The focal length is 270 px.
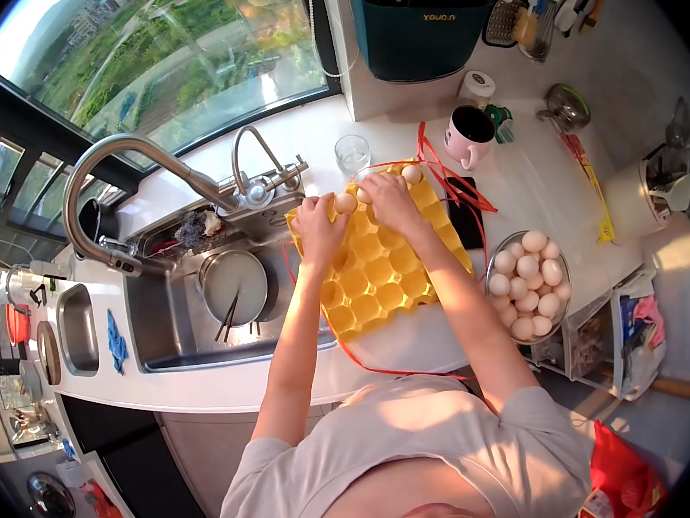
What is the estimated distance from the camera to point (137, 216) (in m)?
0.634

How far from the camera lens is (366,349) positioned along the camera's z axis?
502 mm

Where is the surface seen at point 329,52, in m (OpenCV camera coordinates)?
(-0.031, -0.438, 0.439)

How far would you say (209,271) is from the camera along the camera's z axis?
2.380ft

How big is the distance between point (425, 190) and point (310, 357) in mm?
378

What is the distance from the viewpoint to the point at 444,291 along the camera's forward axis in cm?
38.0

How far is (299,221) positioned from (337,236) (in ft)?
0.256

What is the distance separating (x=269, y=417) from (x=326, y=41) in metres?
0.676

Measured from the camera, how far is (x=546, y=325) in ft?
1.281

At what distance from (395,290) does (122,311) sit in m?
0.766

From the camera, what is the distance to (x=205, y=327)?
0.775 m

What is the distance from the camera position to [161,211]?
0.701 meters

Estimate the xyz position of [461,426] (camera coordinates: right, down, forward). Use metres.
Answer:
(0.118, 0.168, 0.210)

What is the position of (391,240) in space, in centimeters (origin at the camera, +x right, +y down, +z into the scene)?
(9.4, -3.7, 52.8)

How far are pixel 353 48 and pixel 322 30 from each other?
0.353 ft

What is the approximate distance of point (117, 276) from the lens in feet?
1.945

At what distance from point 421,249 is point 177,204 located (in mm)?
754

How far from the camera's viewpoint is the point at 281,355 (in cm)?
37.9
